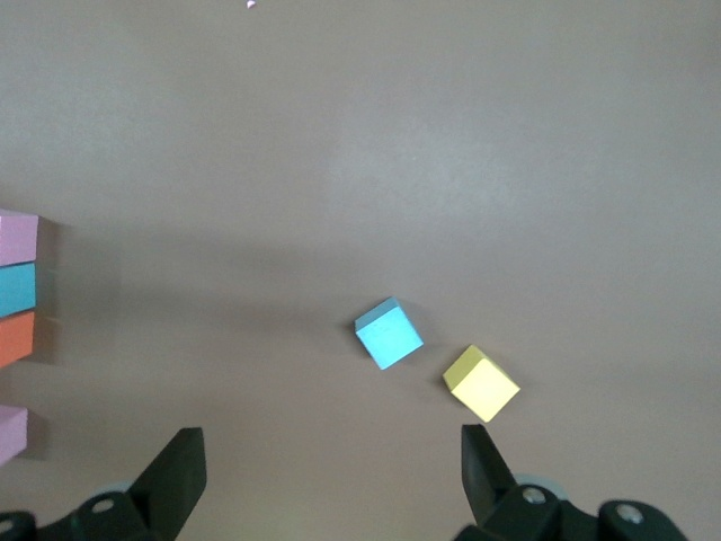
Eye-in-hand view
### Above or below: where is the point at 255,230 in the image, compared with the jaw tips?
The point at 255,230 appears above the jaw tips in the image.

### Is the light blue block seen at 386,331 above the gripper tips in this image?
Yes.

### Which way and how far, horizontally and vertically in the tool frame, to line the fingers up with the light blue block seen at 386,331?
Move the gripper 4.3 centimeters right and 5.6 centimeters down.

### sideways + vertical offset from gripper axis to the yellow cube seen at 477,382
In the gripper's own frame, pointing the fingers straight at the yellow cube seen at 477,382 calls for a shift of 15.7 centimeters right and 12.2 centimeters down.

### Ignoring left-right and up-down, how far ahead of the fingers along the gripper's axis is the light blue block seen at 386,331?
36.5 centimeters.

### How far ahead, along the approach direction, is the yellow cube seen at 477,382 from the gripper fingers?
Close to 36.8 centimeters.

